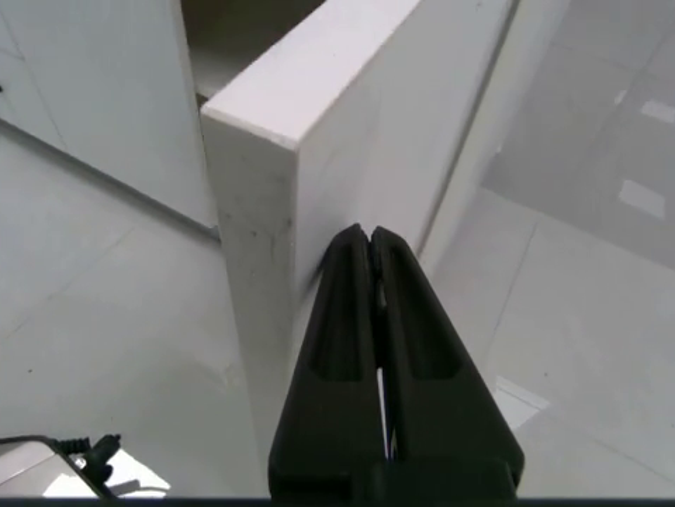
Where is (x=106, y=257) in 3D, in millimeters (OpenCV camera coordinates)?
(-470, 8, 930)

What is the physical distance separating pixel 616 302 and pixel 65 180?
1241mm

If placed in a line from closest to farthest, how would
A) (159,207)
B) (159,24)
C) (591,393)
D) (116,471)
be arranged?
(159,24), (116,471), (591,393), (159,207)

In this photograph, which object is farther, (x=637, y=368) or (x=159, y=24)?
(x=637, y=368)

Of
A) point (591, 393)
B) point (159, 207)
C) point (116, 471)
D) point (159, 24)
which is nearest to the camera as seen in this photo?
point (159, 24)

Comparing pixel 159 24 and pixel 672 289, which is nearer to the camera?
pixel 159 24

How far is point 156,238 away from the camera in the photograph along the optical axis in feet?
3.150

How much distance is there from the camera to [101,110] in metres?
0.771

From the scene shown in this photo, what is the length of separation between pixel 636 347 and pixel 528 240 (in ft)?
0.995

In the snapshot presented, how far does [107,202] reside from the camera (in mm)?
1013

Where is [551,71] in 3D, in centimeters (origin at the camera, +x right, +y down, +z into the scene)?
(43.6, -37.1, 92.8)

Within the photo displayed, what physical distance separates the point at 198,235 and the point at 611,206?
93.7 cm

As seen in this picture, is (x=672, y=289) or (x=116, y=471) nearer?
(x=116, y=471)

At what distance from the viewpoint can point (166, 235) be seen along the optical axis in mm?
966

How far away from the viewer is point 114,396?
0.771 metres

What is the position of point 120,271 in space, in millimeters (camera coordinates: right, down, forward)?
(-432, 35, 911)

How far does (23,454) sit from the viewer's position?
0.493 metres

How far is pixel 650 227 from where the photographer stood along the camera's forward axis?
1053mm

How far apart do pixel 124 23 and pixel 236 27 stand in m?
0.190

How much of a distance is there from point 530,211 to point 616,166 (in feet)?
0.655

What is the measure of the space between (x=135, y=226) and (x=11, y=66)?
1.174 ft

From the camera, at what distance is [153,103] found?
68.7 centimetres

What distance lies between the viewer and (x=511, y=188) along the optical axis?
3.819 feet
